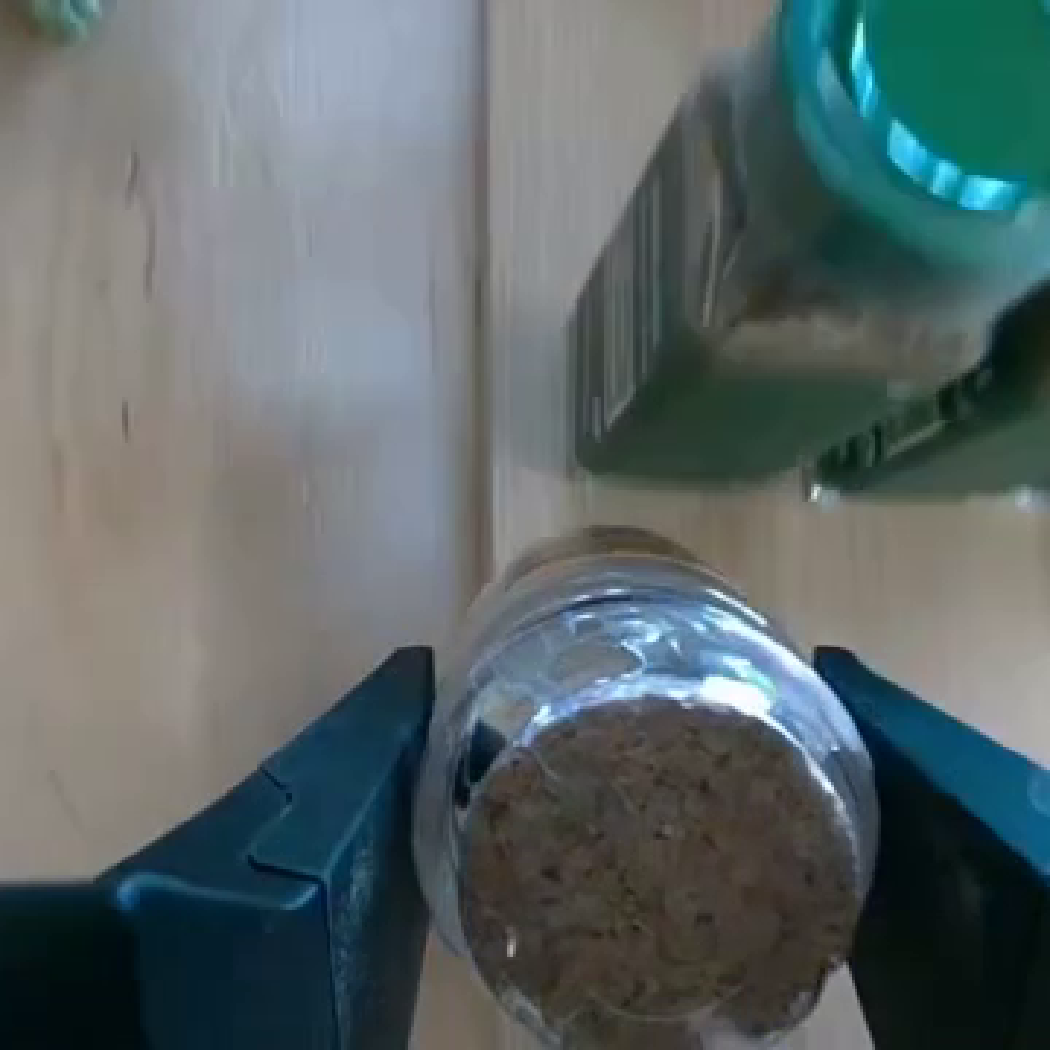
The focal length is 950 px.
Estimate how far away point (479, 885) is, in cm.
6.9
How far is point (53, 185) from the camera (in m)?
0.229
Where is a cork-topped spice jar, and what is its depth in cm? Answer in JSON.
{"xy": [646, 791], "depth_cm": 6.8}
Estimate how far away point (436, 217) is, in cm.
24.6
